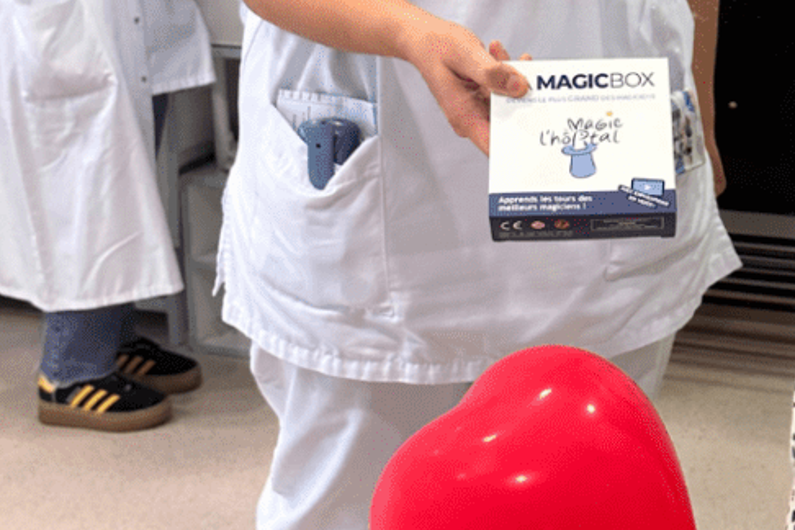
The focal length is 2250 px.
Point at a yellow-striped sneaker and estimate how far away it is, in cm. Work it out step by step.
Location: (102, 403)
Edge pixels: (36, 401), (170, 408)
Apparent size = sqrt((170 - 36)**2 + (408 - 401)**2) = 134 px
True size ~ 21.4 cm
Distance from the camera = focal length * true size / apparent size = 2250 * 21.4 / 134 = 359.3 cm
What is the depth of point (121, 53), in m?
3.53
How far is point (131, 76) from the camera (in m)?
3.55
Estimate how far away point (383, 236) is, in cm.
223.5
